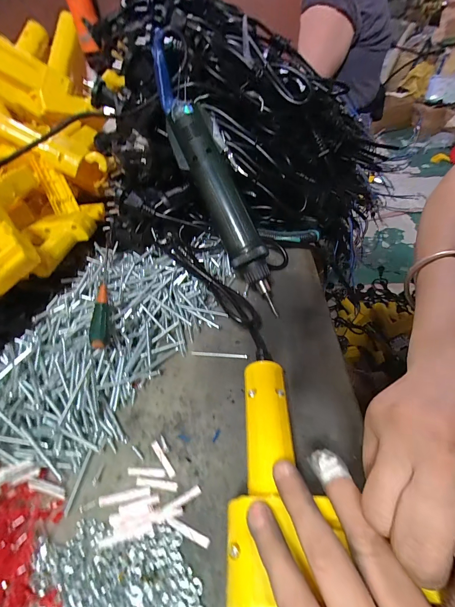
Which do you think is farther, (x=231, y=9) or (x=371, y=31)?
(x=371, y=31)

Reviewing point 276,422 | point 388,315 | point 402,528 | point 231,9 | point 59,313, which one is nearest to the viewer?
point 402,528

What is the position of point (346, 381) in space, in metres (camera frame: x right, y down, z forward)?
(0.106, 0.070, 0.265)

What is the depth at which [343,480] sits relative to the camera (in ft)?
0.535

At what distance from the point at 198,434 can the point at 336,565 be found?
0.451ft

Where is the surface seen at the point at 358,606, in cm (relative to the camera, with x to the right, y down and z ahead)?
(5.4, 12.3, 12.1)

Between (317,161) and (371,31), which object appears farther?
(371,31)

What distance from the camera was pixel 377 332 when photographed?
112.9 centimetres

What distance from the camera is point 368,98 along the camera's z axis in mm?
1021

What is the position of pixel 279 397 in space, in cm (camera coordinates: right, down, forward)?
(3.9, 7.1, 22.5)

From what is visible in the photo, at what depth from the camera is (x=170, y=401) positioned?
26.8 cm

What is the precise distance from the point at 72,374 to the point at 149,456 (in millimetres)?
102

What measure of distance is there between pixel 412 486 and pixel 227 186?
292 millimetres

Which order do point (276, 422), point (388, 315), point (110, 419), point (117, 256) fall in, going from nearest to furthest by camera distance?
1. point (276, 422)
2. point (110, 419)
3. point (117, 256)
4. point (388, 315)

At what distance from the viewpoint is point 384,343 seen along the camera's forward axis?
1.112 metres

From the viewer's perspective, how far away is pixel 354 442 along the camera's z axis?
9.16 inches

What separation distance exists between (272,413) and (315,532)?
7.9 cm

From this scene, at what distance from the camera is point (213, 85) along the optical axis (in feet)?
1.140

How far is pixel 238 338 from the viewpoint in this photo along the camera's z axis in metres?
0.309

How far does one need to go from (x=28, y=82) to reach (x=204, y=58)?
0.297m

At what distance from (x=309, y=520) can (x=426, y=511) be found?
0.179 ft

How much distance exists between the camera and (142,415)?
0.264m

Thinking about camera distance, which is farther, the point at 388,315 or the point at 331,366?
the point at 388,315
